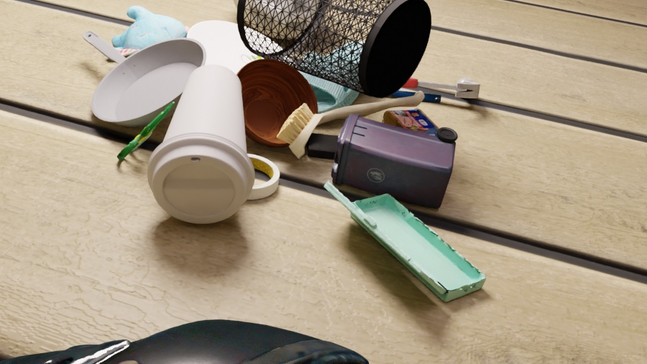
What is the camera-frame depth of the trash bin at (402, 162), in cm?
94.2
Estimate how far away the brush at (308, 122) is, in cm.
102.0
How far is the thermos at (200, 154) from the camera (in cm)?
87.5
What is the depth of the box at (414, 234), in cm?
80.5
